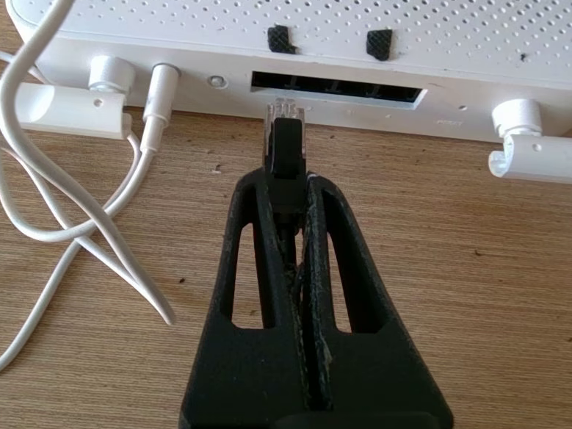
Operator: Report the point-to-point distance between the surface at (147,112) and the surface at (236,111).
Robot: I'd say 36 mm.
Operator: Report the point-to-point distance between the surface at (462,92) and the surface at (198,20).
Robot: I'd say 82 mm.
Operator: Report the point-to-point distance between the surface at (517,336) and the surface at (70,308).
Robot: I'd say 138 mm.
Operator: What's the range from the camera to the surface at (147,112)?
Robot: Roughly 136 mm from the viewpoint.
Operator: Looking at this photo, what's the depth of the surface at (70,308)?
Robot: It's roughly 136 mm from the lens.
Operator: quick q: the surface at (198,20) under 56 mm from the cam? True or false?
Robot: False.
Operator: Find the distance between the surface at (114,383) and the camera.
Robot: It's 130 mm away.
